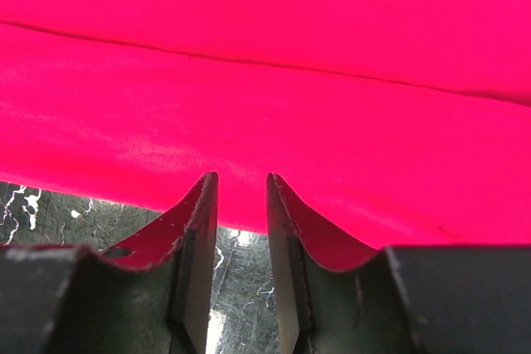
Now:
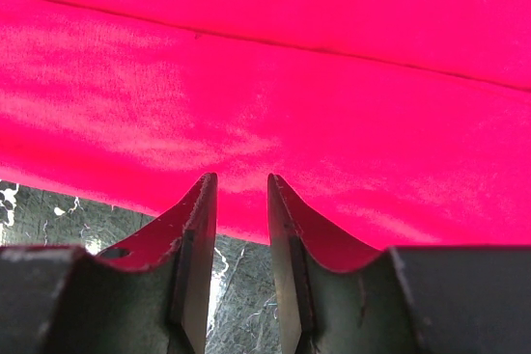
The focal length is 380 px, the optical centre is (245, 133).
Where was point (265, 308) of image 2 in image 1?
[257, 296]
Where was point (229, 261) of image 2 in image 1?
[224, 253]
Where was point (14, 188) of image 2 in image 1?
[37, 194]
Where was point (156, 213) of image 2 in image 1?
[161, 210]
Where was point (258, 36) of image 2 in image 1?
[237, 54]
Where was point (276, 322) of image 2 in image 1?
[268, 311]
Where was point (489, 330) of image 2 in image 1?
on the gripper
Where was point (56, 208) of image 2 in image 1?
[73, 211]
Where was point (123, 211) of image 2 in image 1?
[131, 211]
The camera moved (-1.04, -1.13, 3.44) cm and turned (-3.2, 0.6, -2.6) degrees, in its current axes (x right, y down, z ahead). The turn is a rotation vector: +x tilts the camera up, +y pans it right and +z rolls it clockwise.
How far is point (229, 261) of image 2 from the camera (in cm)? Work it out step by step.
Same point in image 1: (224, 253)
Lens distortion: small
With the camera's turn undone = (224, 253) rotated by (3.2, -0.6, 2.6) degrees = (216, 229)
Shift in y = 229 - 261 = -32 px
Pixels from centre = 229 - 133 = 96 px
Depth = (focal length × move down - pixels from centre × move ahead) / shift = (380 × (-1.13) - 96 × 3.44) / (-32) = (-429.4 - 330.24) / (-32) = -759.64 / (-32) = 23.7 cm
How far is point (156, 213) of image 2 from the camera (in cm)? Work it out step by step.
Same point in image 1: (161, 210)
Lens distortion: small
With the camera's turn undone = (161, 210) rotated by (3.2, -0.6, 2.6) degrees = (155, 184)
Shift in y = 184 - 213 = -29 px
Pixels from centre = 184 - 133 = 51 px
Depth = (focal length × move down - pixels from centre × move ahead) / shift = (380 × (-1.13) - 51 × 3.44) / (-29) = (-429.4 - 175.44) / (-29) = -604.84 / (-29) = 20.9 cm
